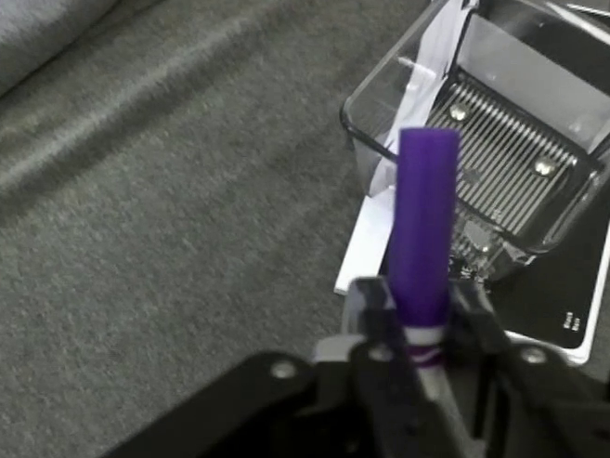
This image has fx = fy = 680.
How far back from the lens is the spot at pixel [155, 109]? 39.0 centimeters.
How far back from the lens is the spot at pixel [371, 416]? 10.0 centimeters.
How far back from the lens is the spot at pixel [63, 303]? 35.6 centimeters.
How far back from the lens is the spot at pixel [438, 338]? 15.9 centimeters.
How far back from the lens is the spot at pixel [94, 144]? 38.3 centimeters.
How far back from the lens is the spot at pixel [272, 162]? 37.8 centimeters.
